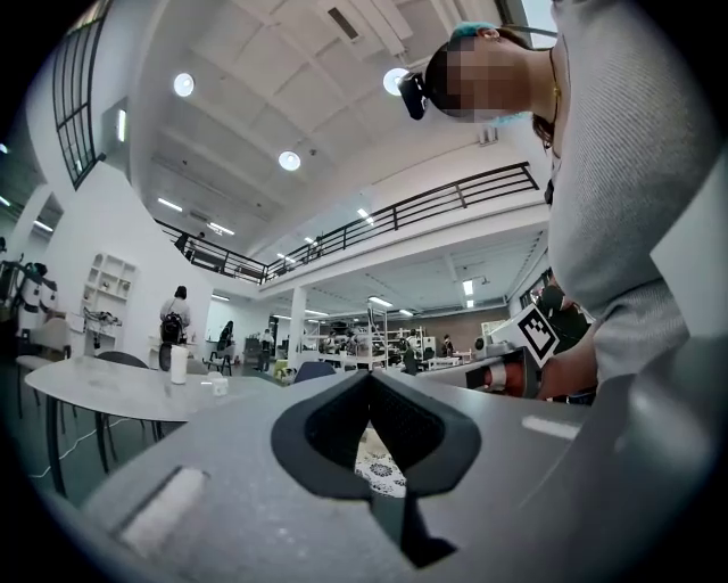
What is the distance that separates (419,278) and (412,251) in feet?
5.545

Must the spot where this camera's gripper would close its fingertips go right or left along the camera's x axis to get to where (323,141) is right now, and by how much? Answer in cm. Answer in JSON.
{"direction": "left", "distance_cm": 119.6}

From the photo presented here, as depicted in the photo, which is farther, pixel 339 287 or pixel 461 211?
pixel 339 287

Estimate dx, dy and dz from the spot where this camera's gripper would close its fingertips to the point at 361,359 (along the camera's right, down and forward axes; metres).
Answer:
(-0.105, 1.137, 2.591)

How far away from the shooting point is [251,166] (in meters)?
4.241

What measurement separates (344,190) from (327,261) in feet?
7.607

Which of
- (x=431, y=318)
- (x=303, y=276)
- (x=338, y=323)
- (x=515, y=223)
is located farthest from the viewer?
(x=431, y=318)

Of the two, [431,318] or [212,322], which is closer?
[212,322]

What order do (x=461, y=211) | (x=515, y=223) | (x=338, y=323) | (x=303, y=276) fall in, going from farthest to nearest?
(x=303, y=276) > (x=338, y=323) > (x=461, y=211) > (x=515, y=223)

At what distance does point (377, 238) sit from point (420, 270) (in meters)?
1.352

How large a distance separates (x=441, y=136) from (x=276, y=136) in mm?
4268

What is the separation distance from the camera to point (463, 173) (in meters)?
2.742

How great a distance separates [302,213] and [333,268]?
10.080ft

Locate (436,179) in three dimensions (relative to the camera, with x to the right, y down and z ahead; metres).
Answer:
(1.409, -2.195, 3.051)

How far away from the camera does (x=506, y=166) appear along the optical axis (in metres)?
2.159

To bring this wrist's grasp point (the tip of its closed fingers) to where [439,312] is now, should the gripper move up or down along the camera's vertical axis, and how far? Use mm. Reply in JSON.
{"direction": "down", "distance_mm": 907}

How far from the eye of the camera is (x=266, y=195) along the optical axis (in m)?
5.381

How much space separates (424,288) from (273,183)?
19.872 feet

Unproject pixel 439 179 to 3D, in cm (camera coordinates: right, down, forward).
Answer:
(146.2, -217.0, 300.2)

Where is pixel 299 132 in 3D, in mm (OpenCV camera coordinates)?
(-1787, -4096, 3494)

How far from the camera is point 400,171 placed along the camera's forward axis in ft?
11.769

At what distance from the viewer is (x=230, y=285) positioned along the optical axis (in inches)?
172.65

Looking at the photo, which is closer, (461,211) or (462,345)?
(461,211)

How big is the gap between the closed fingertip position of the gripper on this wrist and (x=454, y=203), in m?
3.308

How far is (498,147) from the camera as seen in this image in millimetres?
2420

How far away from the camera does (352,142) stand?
12.675 feet

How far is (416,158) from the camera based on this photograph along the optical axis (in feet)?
11.156
